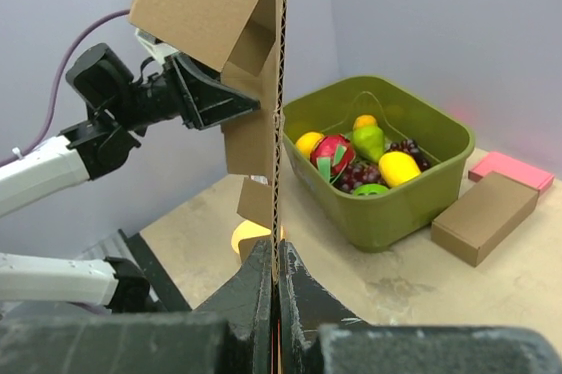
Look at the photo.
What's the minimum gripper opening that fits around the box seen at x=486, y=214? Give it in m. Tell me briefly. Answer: The breadth of the box seen at x=486, y=214 is about 0.100m.
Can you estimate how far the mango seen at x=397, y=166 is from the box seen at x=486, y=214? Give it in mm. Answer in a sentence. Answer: The real-world distance between the box seen at x=486, y=214 and the mango seen at x=397, y=166 is approximately 173mm.
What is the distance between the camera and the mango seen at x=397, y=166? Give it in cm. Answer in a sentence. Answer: The camera sees the mango seen at x=397, y=166 at a depth of 72.7cm.
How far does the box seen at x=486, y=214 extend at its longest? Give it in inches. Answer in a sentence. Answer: The actual length of the box seen at x=486, y=214 is close to 7.3in.
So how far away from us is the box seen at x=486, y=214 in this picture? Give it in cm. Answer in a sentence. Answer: Measured from the camera, the box seen at x=486, y=214 is 68.3cm away.
